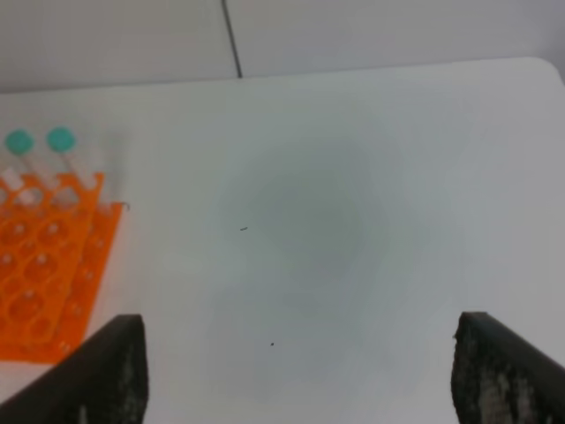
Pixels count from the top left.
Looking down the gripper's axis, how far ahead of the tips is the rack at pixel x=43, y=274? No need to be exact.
29 centimeters.
